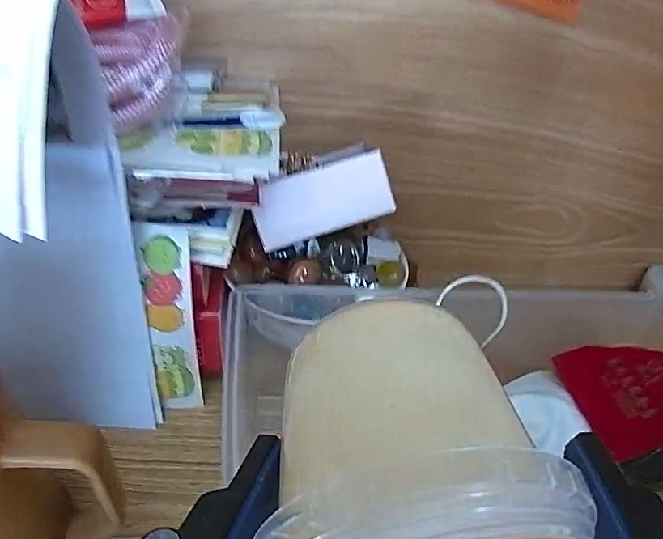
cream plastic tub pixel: <398, 439>
